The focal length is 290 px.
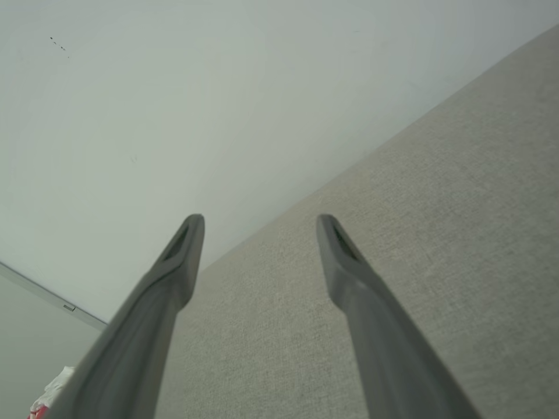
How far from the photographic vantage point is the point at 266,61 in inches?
21.34

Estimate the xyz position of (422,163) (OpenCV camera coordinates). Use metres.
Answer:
(0.158, -0.051, 0.326)

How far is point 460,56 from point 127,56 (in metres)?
0.642

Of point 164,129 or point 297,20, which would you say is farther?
point 164,129

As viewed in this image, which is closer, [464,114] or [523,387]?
[523,387]

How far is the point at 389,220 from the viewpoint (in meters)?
0.296

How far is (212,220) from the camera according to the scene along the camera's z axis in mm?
738

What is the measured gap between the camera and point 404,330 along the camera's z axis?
65mm

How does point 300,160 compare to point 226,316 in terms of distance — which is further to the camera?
point 300,160

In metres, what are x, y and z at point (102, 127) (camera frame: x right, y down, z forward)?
(-0.409, -0.190, 0.617)

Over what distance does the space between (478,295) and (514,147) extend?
0.148 metres

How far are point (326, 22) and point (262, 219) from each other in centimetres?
44.4

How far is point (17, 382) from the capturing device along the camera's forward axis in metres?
0.728

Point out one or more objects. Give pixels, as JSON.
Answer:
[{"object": "small red-and-white scrap", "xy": [51, 395]}]

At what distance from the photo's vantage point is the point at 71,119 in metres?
0.607

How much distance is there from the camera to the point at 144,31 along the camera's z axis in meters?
0.517

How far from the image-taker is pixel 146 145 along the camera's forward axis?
637 mm

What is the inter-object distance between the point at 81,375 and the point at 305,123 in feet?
1.965
